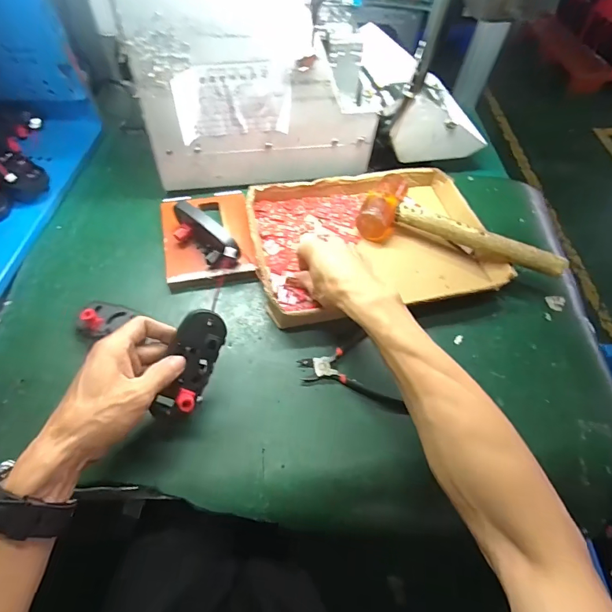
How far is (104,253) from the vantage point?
55.4cm

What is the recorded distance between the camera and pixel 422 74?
46.8 centimetres

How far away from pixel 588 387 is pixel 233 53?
1.903 ft

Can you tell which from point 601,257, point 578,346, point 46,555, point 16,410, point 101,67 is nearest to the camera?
point 46,555

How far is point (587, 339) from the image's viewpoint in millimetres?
528

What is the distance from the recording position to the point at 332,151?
615mm

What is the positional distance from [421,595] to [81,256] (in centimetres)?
65.1

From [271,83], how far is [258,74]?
0.02 meters

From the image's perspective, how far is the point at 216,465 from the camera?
415 mm

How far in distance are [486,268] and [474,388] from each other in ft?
0.88

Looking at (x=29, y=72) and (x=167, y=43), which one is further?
(x=29, y=72)

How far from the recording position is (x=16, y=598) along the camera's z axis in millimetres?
294

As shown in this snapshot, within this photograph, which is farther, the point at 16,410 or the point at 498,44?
the point at 498,44

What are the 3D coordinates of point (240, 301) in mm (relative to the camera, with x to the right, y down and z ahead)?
(-86, -6, 528)

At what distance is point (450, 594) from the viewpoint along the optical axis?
1.727 ft

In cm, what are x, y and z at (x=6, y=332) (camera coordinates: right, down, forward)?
(-36.3, 3.2, 48.7)

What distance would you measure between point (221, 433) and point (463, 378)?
25.3 cm

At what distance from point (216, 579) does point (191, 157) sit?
0.53 m

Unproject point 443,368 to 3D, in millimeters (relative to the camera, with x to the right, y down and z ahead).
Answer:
(124, 57, 363)

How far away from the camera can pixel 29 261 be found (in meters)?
0.54

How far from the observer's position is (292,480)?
0.41 m

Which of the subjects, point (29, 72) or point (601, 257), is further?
point (601, 257)

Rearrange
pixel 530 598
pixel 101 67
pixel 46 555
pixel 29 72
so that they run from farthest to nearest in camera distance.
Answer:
pixel 101 67 → pixel 29 72 → pixel 46 555 → pixel 530 598
